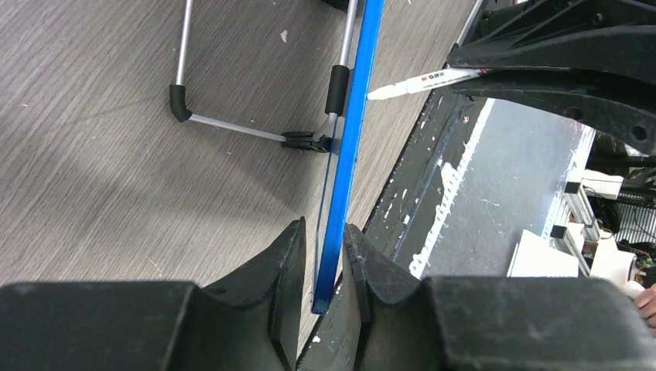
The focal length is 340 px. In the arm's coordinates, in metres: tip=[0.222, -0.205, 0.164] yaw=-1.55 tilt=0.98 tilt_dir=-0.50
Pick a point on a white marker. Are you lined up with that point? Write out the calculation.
White marker: at (442, 77)
Where the gripper would land if it went straight down: (212, 200)
Offset right in the picture ~ 0.109 m
Offset up in the picture ~ 0.087 m
Picture right, in the arm's axes = (cos(yaw), sin(yaw)) = (cos(-1.55), sin(-1.55)) = (0.021, -1.000)
Picture up, in the arm's axes = (-sin(yaw), cos(yaw)) = (1.000, 0.021)
Move = offset right * picture right + offset up * picture up = 0.109 * (0.021, -1.000) + 0.087 * (1.000, 0.021) = (0.089, -0.107) m
New position = tip + move = (0.222, -0.205) + (0.089, -0.107) = (0.311, -0.312) m
Distance to move = sqrt(0.089**2 + (-0.107)**2) = 0.139 m
Lined up (within 0.02 m)? 0.139 >= 0.02, so no
